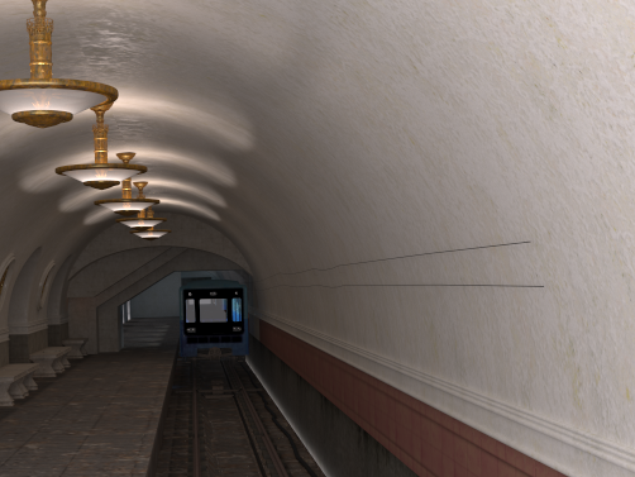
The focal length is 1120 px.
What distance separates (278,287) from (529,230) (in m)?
17.9

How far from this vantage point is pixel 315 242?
14445 mm

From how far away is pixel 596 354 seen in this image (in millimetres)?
5341

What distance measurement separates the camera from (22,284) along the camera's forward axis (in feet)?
79.4

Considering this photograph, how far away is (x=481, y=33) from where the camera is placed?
4871 millimetres

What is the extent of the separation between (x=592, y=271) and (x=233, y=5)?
312cm

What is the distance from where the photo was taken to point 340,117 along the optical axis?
822 centimetres

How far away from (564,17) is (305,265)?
12.9m

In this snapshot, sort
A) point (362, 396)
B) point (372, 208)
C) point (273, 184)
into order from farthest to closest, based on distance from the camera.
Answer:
point (273, 184)
point (362, 396)
point (372, 208)

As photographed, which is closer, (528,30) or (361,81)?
(528,30)

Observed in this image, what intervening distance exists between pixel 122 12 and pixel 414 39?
319cm

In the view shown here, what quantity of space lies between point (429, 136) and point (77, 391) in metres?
15.6

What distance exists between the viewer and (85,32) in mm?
8830

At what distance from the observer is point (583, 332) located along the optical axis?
5453mm

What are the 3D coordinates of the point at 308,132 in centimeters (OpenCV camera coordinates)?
(-9, -90, 961)

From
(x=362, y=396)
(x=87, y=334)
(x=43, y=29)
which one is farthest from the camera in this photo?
(x=87, y=334)

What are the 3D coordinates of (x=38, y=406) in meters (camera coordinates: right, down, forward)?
(-4.66, 2.81, 18.33)

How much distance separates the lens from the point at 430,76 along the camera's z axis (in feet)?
19.2

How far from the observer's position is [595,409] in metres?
5.44

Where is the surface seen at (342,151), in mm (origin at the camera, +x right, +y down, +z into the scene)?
(191, -696, 9119)

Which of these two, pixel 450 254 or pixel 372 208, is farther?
pixel 372 208

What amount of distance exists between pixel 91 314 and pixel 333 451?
1751 centimetres

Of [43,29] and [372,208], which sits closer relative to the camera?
[43,29]
